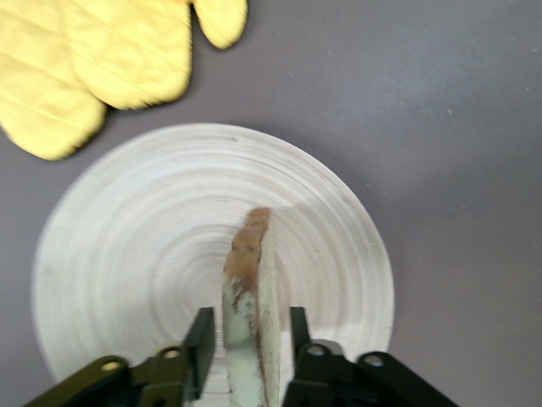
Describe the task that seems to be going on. Picking up or placing an item
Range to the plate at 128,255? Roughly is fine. ~294 millimetres
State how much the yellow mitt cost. The photo can't show what the yellow mitt cost, so I can't tell.
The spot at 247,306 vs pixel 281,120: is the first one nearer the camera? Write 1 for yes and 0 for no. 1
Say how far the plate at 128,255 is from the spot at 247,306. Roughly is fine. ~194 millimetres
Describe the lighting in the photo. Fairly even, with soft shadows
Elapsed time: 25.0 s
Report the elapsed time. 25.0 s
